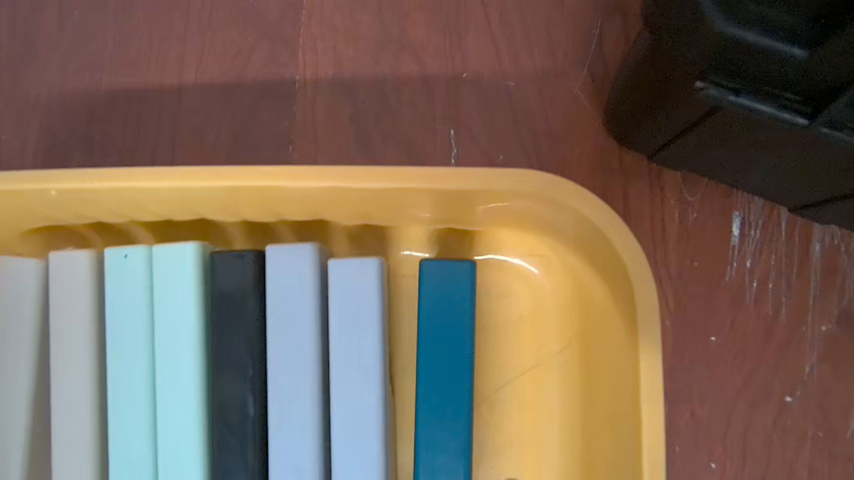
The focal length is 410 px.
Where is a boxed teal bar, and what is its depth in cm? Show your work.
Location: (445, 416)
Endpoints: (415, 418), (473, 419)
Apparent size = sqrt((473 - 415)^2 + (419 - 418)^2) = 58 px
Actual size ≈ 2.7 cm
Distance from the camera = focal length * actual size / apparent size = 410 * 2.7 / 58 = 19.1 cm
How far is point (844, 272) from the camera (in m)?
0.20
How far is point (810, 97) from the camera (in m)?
0.11
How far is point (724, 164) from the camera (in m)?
0.18
